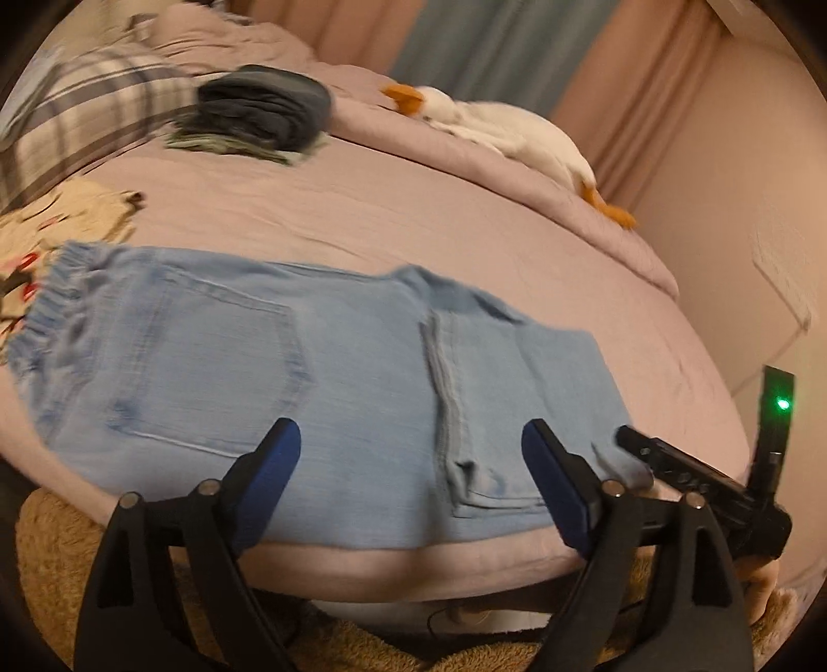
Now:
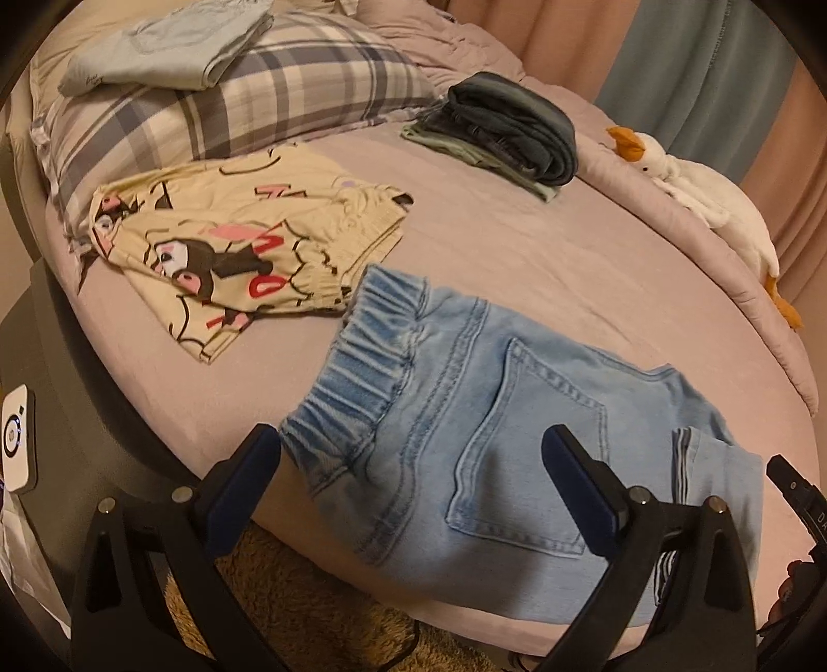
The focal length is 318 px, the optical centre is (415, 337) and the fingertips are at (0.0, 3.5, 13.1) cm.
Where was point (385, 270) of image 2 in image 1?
[73, 242]
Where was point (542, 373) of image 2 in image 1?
[202, 289]
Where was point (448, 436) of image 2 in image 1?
[107, 351]
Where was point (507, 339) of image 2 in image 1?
[161, 268]
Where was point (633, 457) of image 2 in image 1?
[345, 351]
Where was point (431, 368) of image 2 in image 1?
[97, 303]
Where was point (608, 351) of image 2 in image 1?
[312, 264]
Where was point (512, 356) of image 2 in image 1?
[164, 280]
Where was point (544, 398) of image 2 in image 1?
[206, 309]
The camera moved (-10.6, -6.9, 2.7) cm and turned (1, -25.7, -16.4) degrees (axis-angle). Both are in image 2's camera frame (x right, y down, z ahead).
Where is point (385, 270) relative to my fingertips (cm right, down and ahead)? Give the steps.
Match in image 1: (73, 242)
Lens distortion: too large to triangulate
Depth by eye ~ 14.1 cm
Right of the camera = (x - centre x) * depth / focal length = (385 - 415) * 14.1 / 318 = -1.3 cm
Down from the camera = (y - centre y) * depth / focal length = (270 - 337) * 14.1 / 318 = -3.0 cm
Offset = (right, down, depth) - fingertips = (-1.3, -3.0, 14.1) - (0.0, 3.5, 13.1) = (-1.3, -6.5, 1.0) cm
Between the fingers? no
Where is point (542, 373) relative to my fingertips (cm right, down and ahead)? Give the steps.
Match in image 1: (202, 289)
Lens distortion: too large to triangulate
Depth by eye ~ 16.7 cm
Right of the camera ~ 7.2 cm
Down from the camera ~ 2.0 cm
Offset = (right, down, depth) - fingertips = (7.2, 2.0, 16.7) - (0.0, 3.5, 13.1) = (7.2, -1.5, 3.6) cm
Between the fingers? no
